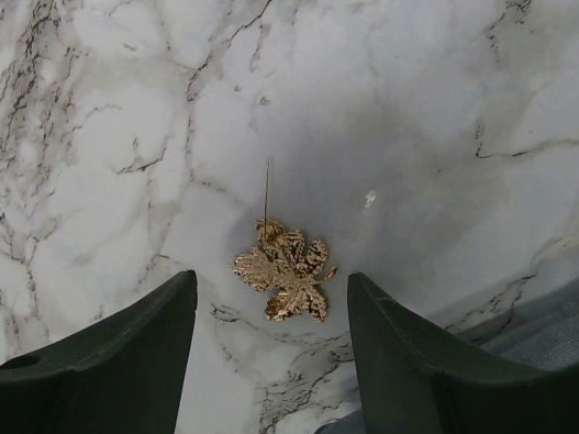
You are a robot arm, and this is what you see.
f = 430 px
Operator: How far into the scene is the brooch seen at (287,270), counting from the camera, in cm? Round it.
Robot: Estimated at 16 centimeters.
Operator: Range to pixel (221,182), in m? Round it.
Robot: 0.16 meters or so.
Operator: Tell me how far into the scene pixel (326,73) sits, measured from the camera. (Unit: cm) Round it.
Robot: Around 13 centimeters.
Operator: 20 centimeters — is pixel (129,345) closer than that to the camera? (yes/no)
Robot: yes
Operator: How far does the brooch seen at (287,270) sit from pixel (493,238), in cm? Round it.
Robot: Looks like 7 centimeters.
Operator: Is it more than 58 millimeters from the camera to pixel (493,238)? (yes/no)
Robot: yes
